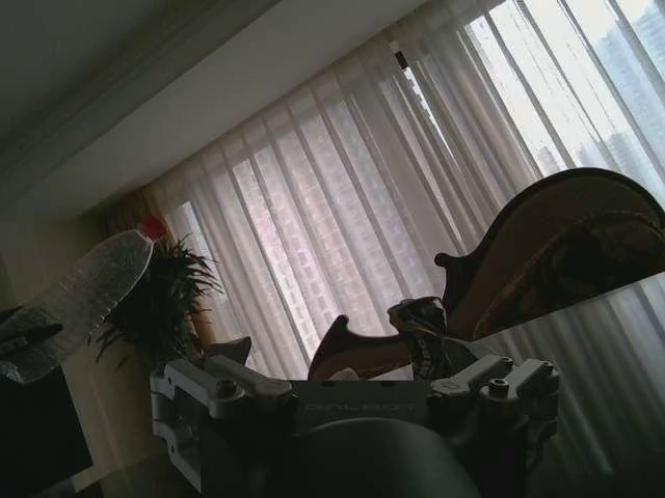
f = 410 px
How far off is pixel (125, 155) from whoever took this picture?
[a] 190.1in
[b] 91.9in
[b] 91.9in
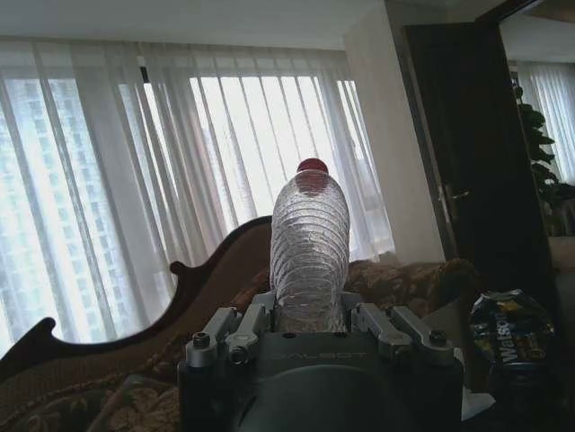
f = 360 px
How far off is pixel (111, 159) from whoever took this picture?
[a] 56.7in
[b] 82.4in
[b] 82.4in
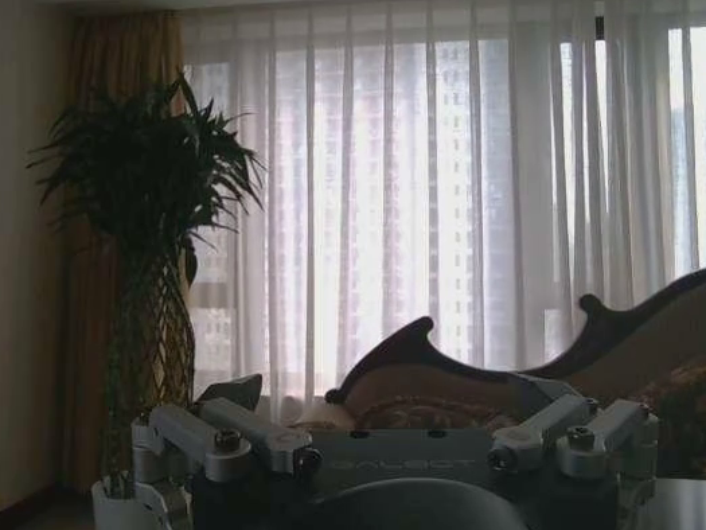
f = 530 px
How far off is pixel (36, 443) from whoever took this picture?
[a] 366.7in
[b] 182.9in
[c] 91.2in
[c] 91.2in
